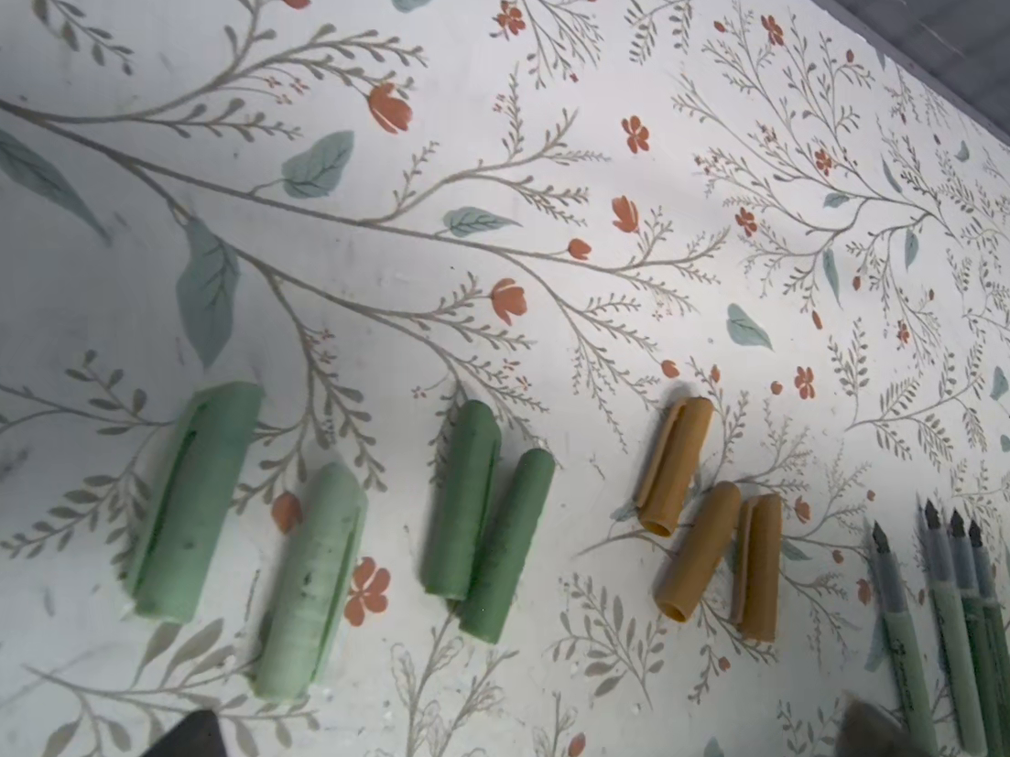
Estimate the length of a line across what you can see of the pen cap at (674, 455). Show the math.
Physical span ≈ 5.5 cm
Endpoints: (649, 532), (694, 397)
Span in the image = √((694 - 649)² + (532 - 397)²) = 142 px
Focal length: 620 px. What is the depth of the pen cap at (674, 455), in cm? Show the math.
Distance from the camera = focal length · physical span / span in the image = 620 · 5.5 / 142 = 24.0 cm
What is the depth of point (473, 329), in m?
0.21
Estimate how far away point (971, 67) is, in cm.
49.6
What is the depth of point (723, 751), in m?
0.24
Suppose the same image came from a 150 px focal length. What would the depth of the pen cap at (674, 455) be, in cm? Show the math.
Distance from the camera = focal length · physical span / span in the image = 150 · 5.5 / 142 = 5.8 cm
